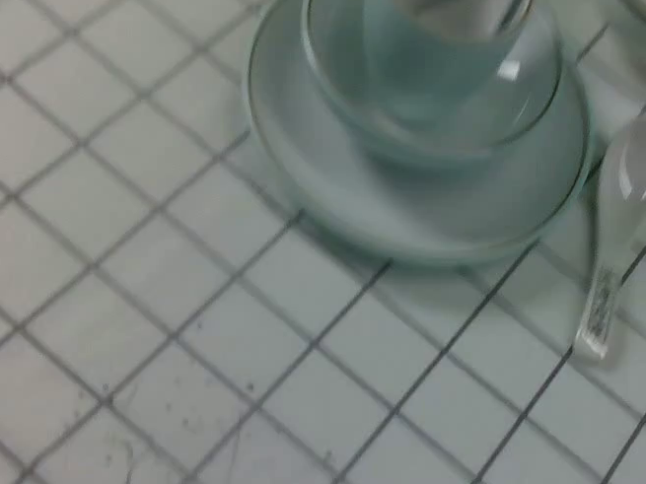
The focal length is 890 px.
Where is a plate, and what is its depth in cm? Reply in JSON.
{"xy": [427, 216], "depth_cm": 44.0}
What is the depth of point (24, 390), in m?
0.368
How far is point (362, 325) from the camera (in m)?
0.418
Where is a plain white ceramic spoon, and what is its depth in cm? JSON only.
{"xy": [637, 165], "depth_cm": 47.1}
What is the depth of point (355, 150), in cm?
44.7
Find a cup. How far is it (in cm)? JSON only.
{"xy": [431, 58], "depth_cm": 39.3}
